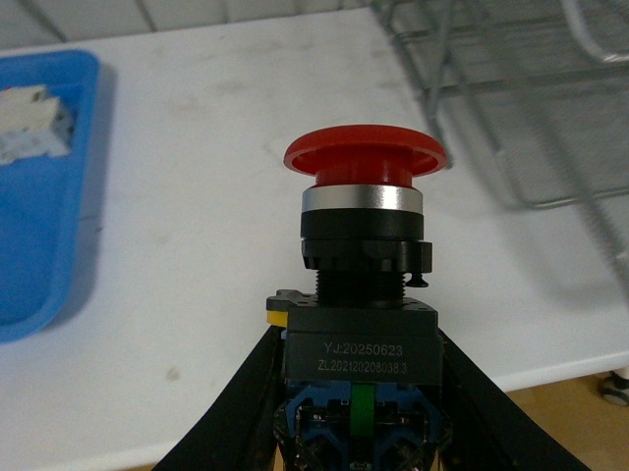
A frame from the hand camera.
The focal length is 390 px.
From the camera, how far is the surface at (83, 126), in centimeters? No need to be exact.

36

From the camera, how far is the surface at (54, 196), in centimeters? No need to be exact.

36

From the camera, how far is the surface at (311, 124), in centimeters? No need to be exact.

41

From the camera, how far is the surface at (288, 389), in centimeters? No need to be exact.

8

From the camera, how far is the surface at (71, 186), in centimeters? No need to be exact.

33

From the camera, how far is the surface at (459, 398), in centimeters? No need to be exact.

7

